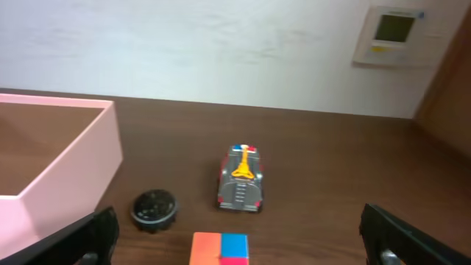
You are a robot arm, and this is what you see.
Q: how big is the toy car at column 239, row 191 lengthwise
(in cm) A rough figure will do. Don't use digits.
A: Eight centimetres.
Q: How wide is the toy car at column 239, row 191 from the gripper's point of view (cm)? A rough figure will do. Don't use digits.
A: Five centimetres.
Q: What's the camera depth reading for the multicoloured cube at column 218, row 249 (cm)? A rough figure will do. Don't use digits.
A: Twenty-one centimetres.
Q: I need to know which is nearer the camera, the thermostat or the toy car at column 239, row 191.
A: The toy car.
